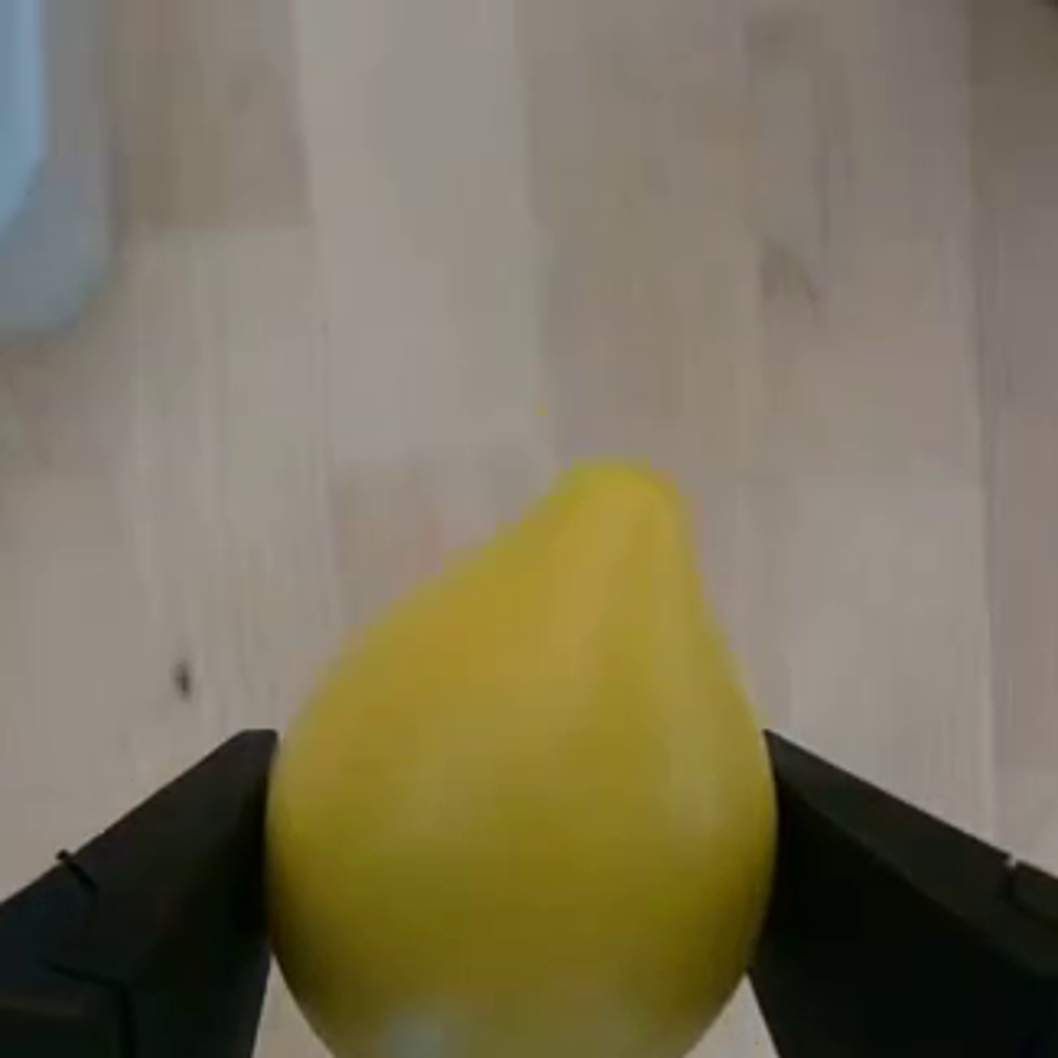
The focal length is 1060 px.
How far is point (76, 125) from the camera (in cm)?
20.6
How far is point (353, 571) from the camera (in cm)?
21.8
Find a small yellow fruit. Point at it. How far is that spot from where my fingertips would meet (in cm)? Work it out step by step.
Where the fingertips would meet: pixel (497, 767), depth ≈ 10.9 cm
Small yellow fruit: pixel (525, 795), depth ≈ 7.3 cm
Ahead = object depth − fingertip depth = 7.3 − 10.9 = -3.6 cm
Right of the fingertips ≈ -0.1 cm
Down from the fingertips ≈ -0.4 cm
Distance = √(ahead² + right² + down²) = √((-3.6)² + (-0.1)² + (-0.4)²) = 3.6 cm
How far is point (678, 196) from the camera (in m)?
0.218
